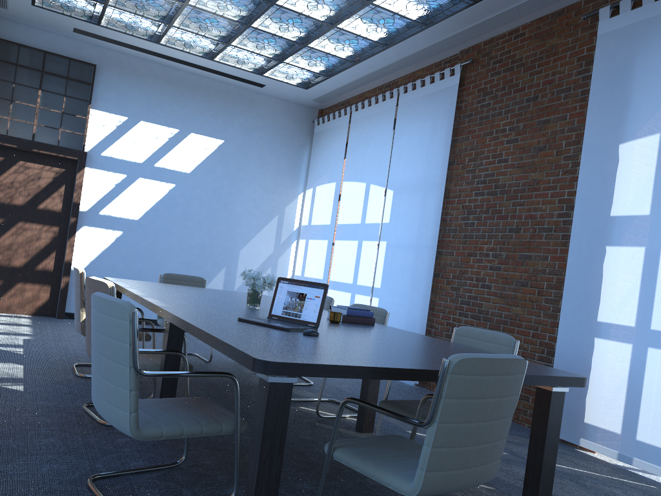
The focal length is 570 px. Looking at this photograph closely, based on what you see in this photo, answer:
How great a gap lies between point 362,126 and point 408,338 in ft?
17.8

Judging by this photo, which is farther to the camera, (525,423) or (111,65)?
(111,65)

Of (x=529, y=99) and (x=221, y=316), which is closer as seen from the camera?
(x=221, y=316)

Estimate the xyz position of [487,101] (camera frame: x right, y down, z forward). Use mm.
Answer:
(1721, -1865, 6288)

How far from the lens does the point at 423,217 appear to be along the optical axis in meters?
6.92

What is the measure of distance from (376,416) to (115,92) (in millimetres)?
6373

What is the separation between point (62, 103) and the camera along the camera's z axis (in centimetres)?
811

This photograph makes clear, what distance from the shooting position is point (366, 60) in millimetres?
7503

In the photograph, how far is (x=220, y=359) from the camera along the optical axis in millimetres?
6675

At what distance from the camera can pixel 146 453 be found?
128 inches

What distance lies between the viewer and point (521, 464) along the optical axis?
406cm

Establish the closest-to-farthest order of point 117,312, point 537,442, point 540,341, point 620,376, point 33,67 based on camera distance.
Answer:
point 117,312
point 537,442
point 620,376
point 540,341
point 33,67

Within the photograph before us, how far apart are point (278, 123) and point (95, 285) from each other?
6598 millimetres

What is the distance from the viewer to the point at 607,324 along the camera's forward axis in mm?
4606

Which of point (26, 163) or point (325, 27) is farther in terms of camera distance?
point (26, 163)

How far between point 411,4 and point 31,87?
5.37 m

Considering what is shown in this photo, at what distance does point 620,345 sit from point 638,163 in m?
1.44

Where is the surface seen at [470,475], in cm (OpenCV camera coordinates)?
(56, 82, 228)

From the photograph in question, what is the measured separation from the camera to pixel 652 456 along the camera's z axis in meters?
4.16

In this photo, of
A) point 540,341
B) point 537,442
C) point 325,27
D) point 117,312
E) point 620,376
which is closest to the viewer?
point 117,312

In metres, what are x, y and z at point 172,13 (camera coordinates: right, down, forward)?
(-1.90, -3.10, 6.89)

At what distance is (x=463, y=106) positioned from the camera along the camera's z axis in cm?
664

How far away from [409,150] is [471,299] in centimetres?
226
